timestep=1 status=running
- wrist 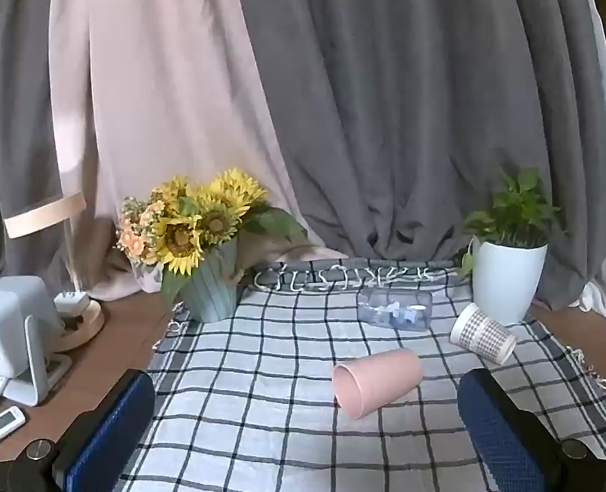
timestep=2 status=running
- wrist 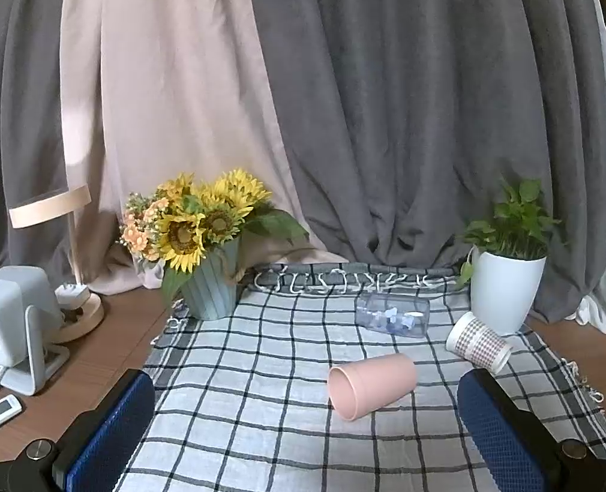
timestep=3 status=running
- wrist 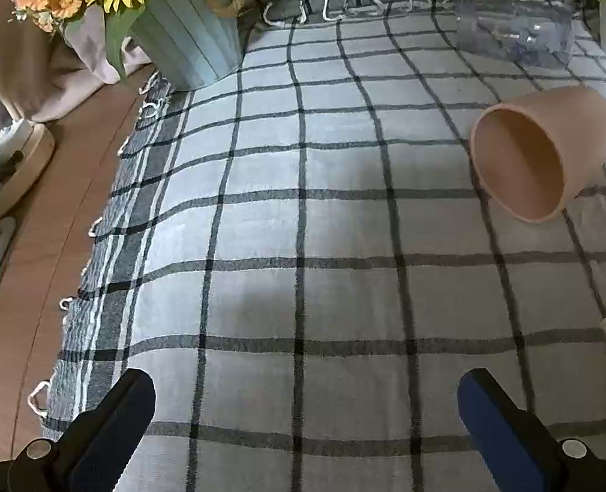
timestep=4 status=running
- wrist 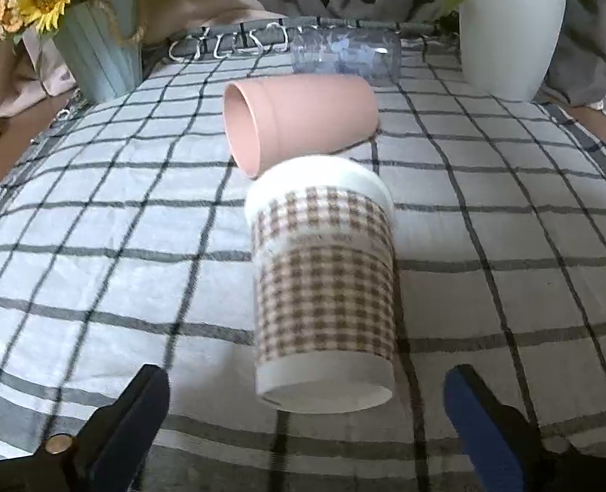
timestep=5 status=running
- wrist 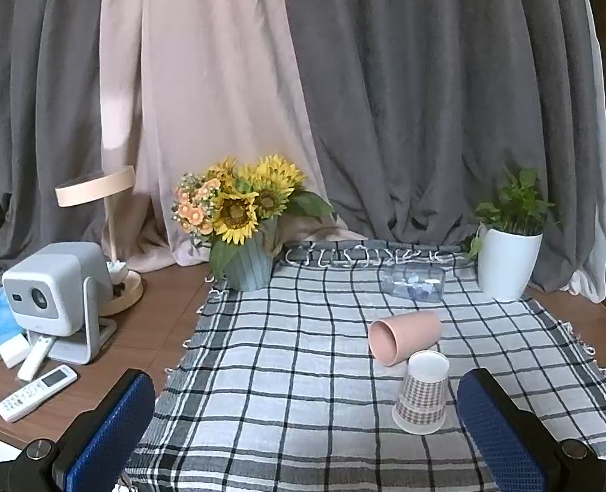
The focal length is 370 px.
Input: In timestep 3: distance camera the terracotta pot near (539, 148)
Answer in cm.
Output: 19.7
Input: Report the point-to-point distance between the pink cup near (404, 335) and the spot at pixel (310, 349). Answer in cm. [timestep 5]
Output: 15.5
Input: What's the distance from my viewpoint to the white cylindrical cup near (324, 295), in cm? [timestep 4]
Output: 12.2
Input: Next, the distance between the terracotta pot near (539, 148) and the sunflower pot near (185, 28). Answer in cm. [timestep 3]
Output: 33.6
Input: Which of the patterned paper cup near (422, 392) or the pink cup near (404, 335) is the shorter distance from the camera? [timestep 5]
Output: patterned paper cup
